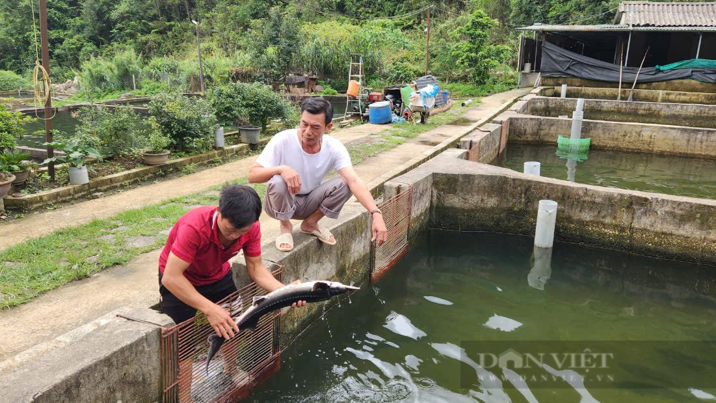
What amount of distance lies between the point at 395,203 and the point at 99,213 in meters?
3.87

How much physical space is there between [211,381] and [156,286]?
1.35 meters

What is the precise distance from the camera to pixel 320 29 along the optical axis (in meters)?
31.3

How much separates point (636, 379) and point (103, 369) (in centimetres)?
384

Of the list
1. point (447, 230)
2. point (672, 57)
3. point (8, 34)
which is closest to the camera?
point (447, 230)

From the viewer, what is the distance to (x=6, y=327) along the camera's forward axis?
149 inches

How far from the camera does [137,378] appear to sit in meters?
2.91

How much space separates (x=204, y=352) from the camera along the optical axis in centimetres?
343

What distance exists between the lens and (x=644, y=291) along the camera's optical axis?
5.53 m

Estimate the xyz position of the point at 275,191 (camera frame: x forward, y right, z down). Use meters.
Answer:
(4.06, -0.67, -0.08)

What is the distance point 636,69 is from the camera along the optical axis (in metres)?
18.1

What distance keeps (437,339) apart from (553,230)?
8.47ft

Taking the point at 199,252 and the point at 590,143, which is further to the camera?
the point at 590,143

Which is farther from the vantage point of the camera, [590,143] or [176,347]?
[590,143]

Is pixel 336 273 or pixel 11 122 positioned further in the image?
pixel 11 122

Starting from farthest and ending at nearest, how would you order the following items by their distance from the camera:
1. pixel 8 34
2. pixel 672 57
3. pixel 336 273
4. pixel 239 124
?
pixel 8 34, pixel 672 57, pixel 239 124, pixel 336 273

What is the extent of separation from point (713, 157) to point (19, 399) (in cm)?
1403

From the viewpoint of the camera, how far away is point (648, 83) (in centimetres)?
1796

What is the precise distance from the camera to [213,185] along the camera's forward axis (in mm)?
7871

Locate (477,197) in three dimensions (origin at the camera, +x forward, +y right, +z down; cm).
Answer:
(695, 166, -5)

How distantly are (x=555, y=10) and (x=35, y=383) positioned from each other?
103 feet

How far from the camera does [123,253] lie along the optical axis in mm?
5067

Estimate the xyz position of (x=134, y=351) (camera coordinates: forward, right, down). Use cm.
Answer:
(284, -127, 85)
